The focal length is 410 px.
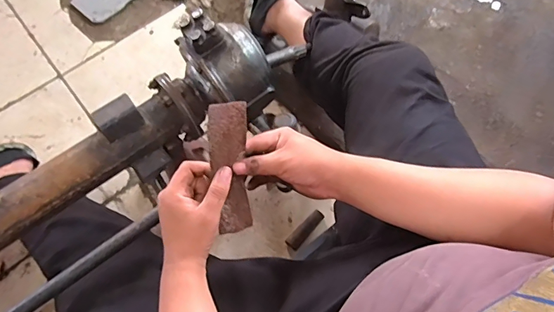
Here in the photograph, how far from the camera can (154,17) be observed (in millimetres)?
1145

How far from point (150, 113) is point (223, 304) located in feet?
1.063

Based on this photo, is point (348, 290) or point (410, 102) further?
point (410, 102)

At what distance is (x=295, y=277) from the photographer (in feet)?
1.702

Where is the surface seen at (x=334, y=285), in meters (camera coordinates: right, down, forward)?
(0.068, 0.154, 0.484)

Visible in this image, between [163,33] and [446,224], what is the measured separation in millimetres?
938

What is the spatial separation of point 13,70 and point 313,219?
870 mm

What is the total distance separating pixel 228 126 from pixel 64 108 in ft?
2.354

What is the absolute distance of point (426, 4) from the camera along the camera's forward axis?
1.142m

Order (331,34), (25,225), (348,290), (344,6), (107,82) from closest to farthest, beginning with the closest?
(348,290) → (25,225) → (331,34) → (344,6) → (107,82)

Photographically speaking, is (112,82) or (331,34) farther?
(112,82)

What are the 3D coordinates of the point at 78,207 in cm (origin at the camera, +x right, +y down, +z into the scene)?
(-35.7, 9.3, 73.2)

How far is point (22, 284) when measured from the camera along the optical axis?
2.815 feet

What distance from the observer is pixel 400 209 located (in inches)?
18.78

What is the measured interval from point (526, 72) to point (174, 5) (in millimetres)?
953

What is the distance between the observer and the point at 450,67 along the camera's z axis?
1.052 metres

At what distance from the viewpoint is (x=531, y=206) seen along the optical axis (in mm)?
426

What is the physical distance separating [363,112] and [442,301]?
36.4cm

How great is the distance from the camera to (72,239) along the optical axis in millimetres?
668

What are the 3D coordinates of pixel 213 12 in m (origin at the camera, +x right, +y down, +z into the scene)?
(-0.184, -0.415, 1.177)

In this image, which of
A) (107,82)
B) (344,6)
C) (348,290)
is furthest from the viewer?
(107,82)

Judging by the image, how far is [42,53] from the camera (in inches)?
42.99

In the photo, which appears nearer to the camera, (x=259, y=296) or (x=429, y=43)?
(x=259, y=296)
